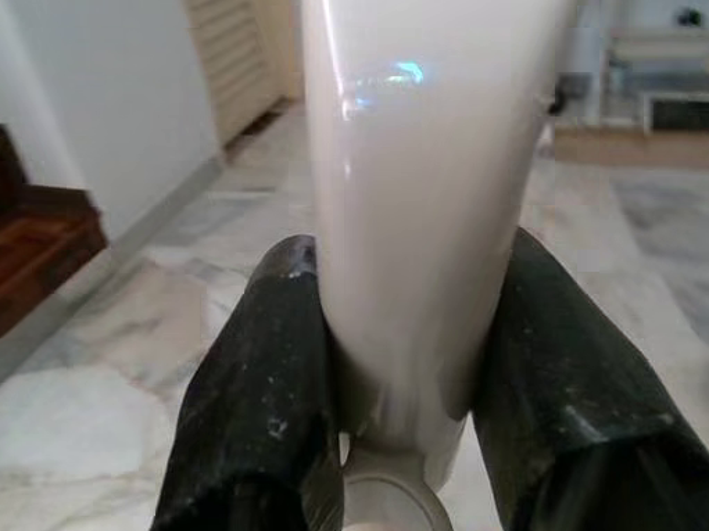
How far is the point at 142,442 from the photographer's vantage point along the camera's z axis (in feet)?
3.208

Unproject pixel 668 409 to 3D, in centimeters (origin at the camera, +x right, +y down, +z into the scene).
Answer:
(4.0, 1.9, 7.4)

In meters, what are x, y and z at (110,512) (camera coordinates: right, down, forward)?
(-0.389, 0.394, 0.881)

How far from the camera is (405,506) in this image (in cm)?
7.3

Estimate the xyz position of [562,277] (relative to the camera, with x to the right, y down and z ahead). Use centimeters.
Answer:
(2.6, 0.2, 7.2)

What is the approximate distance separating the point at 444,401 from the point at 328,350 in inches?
0.63

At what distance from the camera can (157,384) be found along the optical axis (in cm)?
108.8

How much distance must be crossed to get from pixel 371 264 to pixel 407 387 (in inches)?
0.69

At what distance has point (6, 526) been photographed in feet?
2.880

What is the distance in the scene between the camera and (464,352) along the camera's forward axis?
0.213ft

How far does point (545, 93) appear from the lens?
6.3cm

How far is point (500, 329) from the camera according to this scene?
0.223 feet

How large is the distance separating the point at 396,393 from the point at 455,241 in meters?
0.021

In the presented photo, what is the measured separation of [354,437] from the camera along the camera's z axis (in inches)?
2.87

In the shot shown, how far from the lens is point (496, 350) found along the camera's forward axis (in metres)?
0.067
